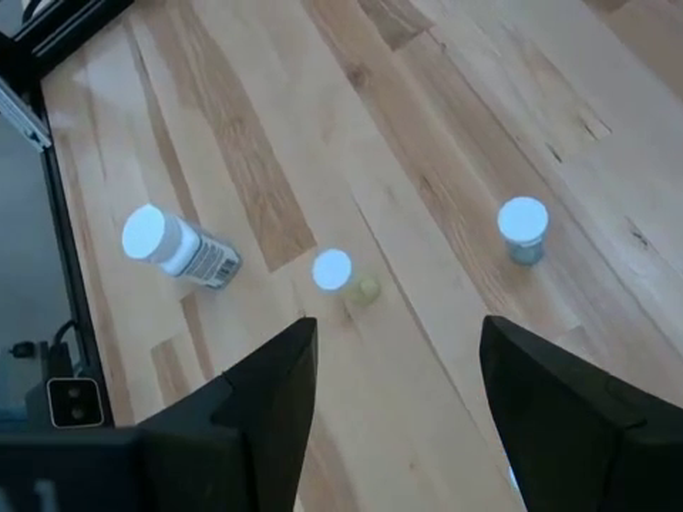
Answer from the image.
(1) Compare the small white-capped bottle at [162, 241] and the white cap at [520, 218]. Which is longer in real life?
Solution: small white-capped bottle
(2) Seen from the wrist camera, is moving the white cap at [520, 218] toward the small white-capped bottle a move to the right or to the left?
Solution: left
